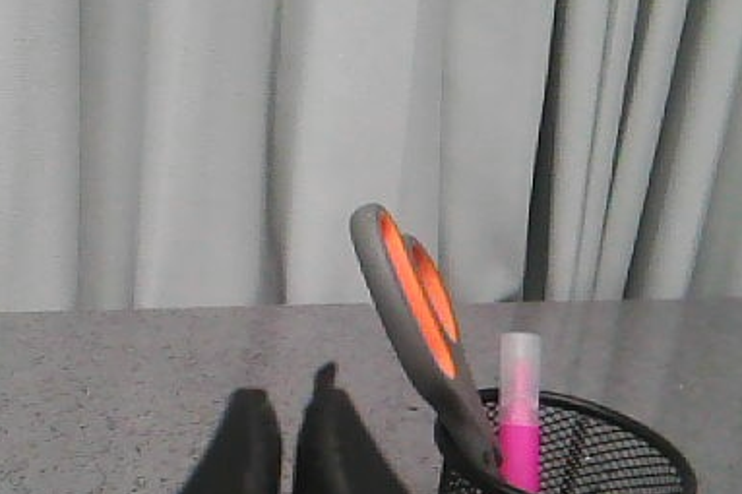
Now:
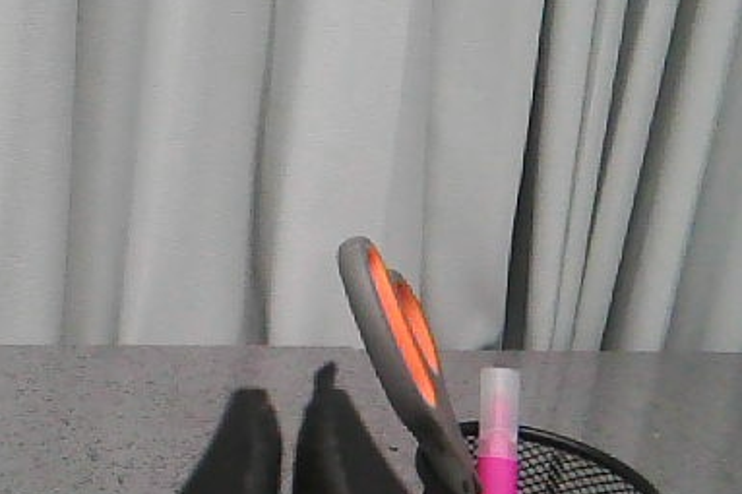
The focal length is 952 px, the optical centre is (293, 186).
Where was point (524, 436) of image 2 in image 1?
[545, 402]
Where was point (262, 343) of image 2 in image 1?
[279, 303]
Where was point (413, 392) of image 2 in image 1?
[429, 362]
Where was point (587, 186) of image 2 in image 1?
[608, 134]
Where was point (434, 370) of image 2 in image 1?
[452, 337]
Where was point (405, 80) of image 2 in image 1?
[418, 31]
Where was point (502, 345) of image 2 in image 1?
[523, 296]
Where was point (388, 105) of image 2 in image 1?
[401, 58]
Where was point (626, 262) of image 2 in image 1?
[648, 209]
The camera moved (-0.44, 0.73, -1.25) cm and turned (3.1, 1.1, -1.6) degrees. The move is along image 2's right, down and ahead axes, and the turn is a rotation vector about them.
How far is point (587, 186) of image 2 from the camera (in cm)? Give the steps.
In image 1: (608, 134)
Lens distortion: small
With the camera's turn undone = (608, 134) rotated by (-3.1, -1.1, 1.6) degrees = (588, 194)
Shift in y = 194 - 186 = 8 px, too small to triangulate
Estimated depth ~ 80.6 cm
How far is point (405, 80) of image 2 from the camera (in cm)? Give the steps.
In image 1: (418, 31)
Lens distortion: small
With the camera's turn undone = (418, 31) rotated by (-3.1, -1.1, 1.6) degrees = (402, 87)
Shift in y = 87 - 80 = 7 px, too small to triangulate
Estimated depth ~ 68.7 cm
